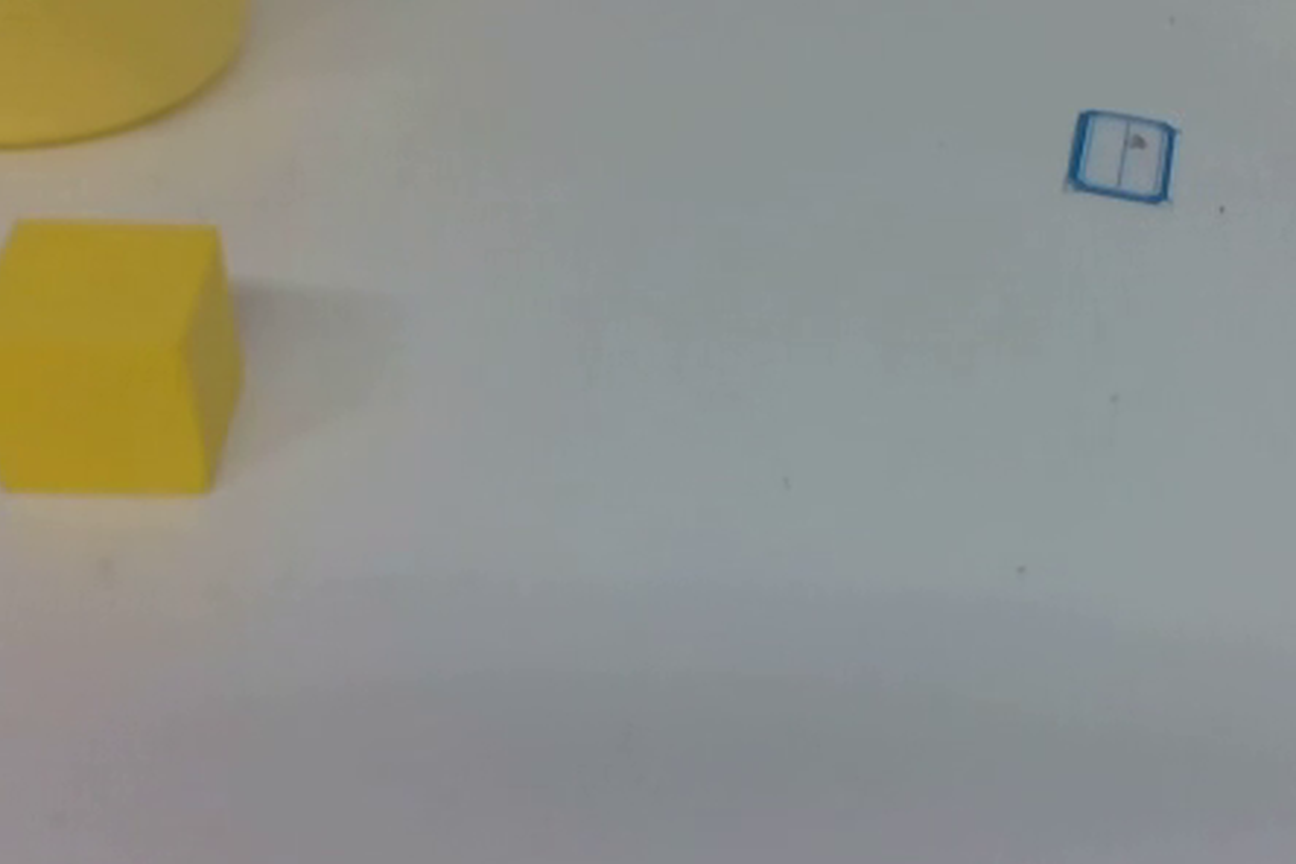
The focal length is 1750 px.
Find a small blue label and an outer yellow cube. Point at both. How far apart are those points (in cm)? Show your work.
Small blue label: pixel (1125, 159), depth ~ 44.8 cm
Outer yellow cube: pixel (103, 354), depth ~ 30.6 cm
Offset across the image ~ 21.0 cm
Depth offset = 44.8 - 30.6 = 14.2 cm
Total distance = sqrt(offset across the image**2 + depth offset**2) = sqrt(21.0**2 + 14.2**2) = 25.4 cm
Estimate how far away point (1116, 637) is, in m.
0.328
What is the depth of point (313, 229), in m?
0.394
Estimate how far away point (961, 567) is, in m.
0.337
